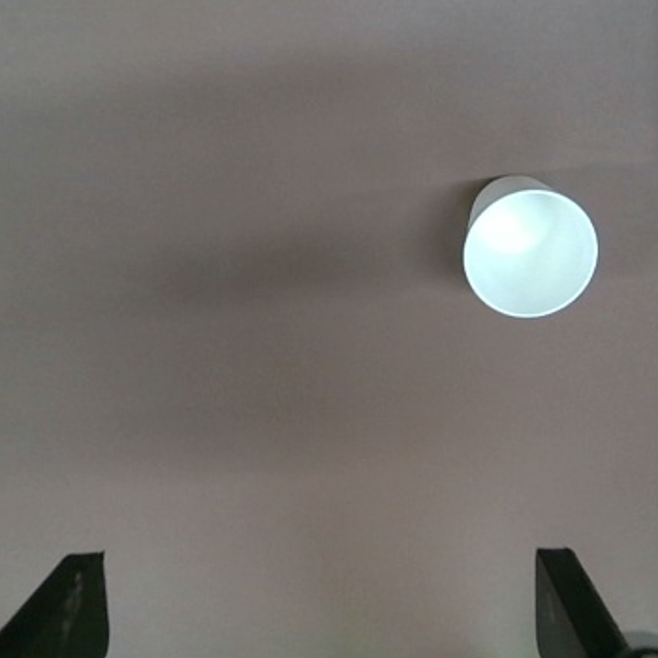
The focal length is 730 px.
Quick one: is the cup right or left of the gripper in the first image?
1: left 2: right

2: right

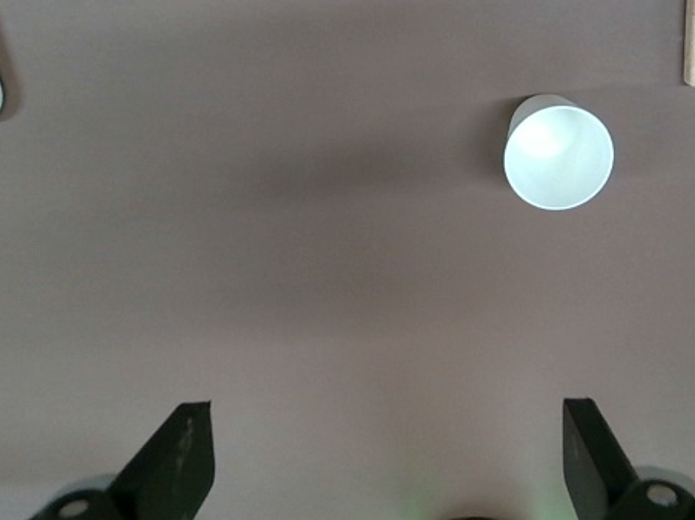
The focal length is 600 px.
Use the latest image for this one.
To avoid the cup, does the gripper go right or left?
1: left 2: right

1: left

